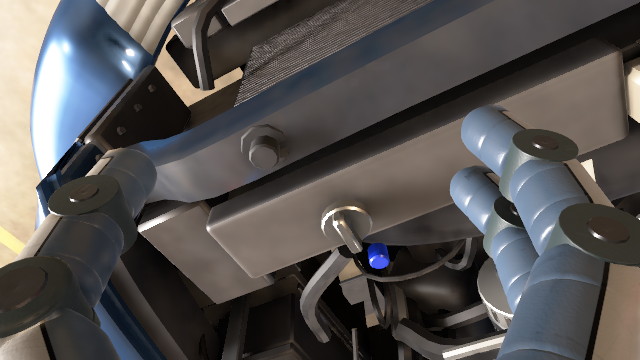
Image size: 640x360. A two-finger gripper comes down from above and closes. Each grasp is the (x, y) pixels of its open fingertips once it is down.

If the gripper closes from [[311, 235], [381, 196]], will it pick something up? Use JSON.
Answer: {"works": true}

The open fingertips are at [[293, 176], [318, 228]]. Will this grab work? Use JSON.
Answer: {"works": false, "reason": "slips"}

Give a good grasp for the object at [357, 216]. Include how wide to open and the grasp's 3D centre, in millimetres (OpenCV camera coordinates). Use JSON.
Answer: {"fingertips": [[310, 221], [379, 213]], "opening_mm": 72, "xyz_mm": [26, 38, 431]}

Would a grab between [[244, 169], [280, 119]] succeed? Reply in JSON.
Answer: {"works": true}

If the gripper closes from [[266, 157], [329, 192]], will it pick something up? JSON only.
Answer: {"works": false, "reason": "finger_hits_object"}

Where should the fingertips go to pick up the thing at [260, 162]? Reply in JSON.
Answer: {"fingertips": [[253, 173], [282, 121]]}

